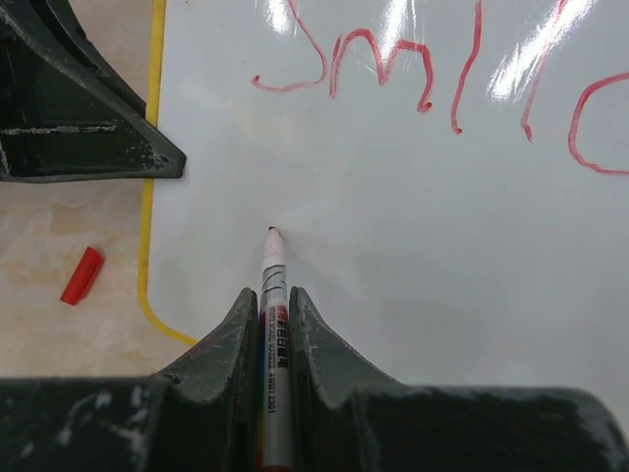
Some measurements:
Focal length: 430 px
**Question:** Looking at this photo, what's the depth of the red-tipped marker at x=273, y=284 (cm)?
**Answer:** 14.1

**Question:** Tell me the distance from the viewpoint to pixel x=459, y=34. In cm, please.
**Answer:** 15.9

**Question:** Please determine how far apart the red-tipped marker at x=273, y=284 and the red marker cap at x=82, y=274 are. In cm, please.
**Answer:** 21.4

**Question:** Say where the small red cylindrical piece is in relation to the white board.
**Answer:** The small red piece is on the tan surface next to the board, to its left.

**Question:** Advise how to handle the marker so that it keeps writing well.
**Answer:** Hold it firmly and press its tip lightly.

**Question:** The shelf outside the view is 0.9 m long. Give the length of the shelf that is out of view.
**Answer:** 0.9 m

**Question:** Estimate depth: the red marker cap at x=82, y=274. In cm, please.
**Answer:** 29.2

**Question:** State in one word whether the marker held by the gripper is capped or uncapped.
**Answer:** Uncapped

